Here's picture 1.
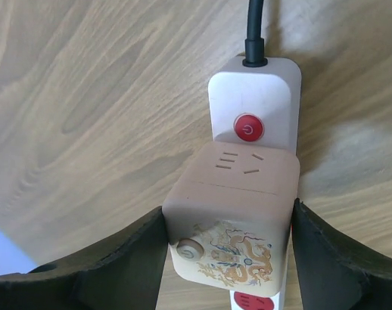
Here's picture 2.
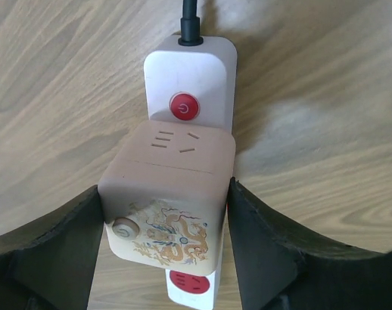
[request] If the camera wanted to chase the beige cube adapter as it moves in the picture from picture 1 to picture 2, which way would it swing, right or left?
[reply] left
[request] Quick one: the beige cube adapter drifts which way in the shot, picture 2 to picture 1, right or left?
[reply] right
